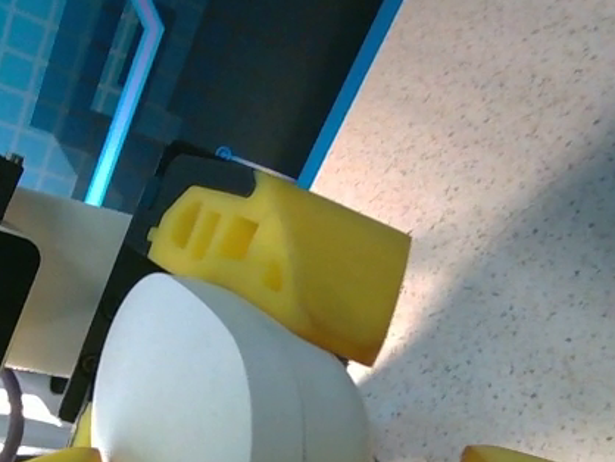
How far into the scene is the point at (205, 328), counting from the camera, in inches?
I'd say 3.2in.
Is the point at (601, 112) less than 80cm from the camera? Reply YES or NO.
YES
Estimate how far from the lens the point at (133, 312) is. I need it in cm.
10.0cm.
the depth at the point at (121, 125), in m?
I'd say 0.621m.
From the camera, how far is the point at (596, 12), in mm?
Depth: 359mm.
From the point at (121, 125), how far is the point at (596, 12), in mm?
Estimated: 458mm.
